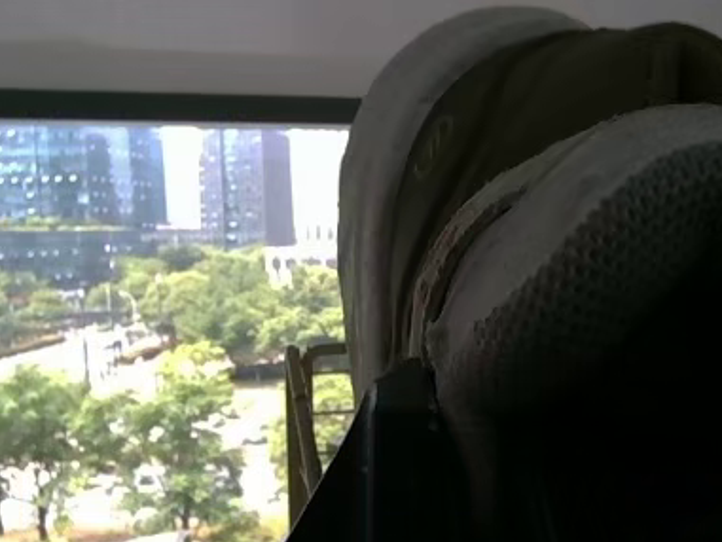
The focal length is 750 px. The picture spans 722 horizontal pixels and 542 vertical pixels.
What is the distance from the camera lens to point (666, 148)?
61 mm

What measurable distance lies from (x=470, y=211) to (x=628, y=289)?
4.1cm

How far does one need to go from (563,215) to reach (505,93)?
69mm

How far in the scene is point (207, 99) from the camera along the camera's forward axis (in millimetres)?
731

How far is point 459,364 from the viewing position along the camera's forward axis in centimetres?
6.8

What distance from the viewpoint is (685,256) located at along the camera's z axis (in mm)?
60

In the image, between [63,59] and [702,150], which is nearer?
[702,150]

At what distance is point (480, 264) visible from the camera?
0.270 feet

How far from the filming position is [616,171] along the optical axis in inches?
2.47

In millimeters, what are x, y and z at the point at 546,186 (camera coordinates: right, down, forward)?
(19, -9, 76)

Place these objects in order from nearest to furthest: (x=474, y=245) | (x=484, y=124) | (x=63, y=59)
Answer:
(x=474, y=245)
(x=484, y=124)
(x=63, y=59)

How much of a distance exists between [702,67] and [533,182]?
4.4cm

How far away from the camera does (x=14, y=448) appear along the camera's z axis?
79.8 centimetres

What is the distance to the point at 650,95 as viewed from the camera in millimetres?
106

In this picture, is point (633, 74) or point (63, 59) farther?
point (63, 59)

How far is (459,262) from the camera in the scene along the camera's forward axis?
0.313 ft

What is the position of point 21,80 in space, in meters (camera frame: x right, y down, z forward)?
(-0.308, -0.172, 0.695)

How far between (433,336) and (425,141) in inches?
2.41

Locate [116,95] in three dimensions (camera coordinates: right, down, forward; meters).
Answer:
(-0.227, -0.162, 0.711)

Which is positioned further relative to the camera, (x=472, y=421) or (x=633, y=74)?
(x=633, y=74)

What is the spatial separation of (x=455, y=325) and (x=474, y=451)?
0.042 ft

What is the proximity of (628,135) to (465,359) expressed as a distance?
0.026 m

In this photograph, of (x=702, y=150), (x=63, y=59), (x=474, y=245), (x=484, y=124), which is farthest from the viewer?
(x=63, y=59)
